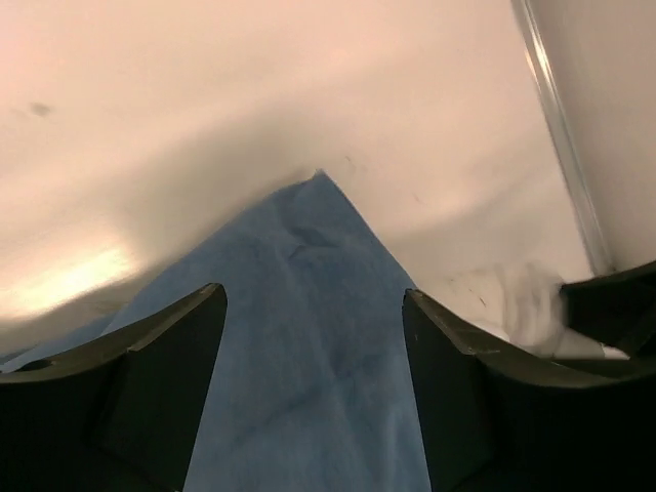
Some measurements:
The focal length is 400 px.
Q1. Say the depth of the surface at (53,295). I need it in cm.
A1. 31.9 cm

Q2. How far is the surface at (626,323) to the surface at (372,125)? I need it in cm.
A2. 28.7 cm

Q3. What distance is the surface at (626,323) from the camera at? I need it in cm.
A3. 26.5 cm

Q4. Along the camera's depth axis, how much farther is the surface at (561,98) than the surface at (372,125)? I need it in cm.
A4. 13.3 cm

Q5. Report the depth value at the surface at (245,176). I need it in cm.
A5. 37.7 cm

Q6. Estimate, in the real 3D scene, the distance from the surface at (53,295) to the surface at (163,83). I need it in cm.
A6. 19.8 cm

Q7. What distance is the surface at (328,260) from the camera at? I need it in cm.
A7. 36.6 cm

